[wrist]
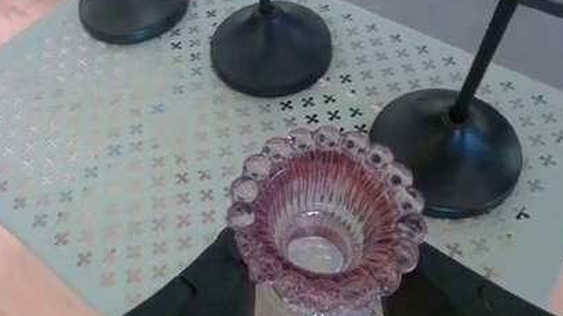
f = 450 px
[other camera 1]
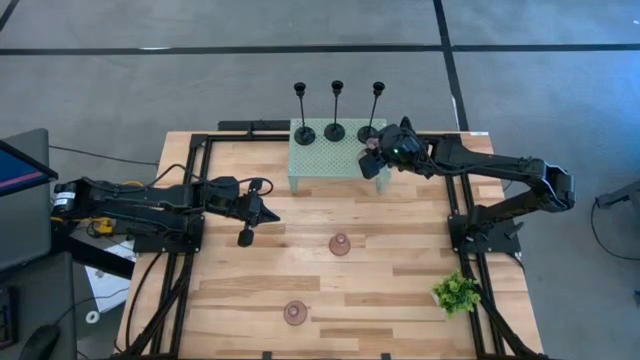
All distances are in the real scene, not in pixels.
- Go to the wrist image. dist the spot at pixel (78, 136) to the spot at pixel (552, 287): 224 mm
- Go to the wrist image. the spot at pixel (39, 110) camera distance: 237 mm
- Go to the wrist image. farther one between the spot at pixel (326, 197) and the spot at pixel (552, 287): the spot at pixel (552, 287)
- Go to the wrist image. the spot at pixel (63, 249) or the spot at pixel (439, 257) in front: the spot at pixel (439, 257)
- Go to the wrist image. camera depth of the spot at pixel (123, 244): 192 mm
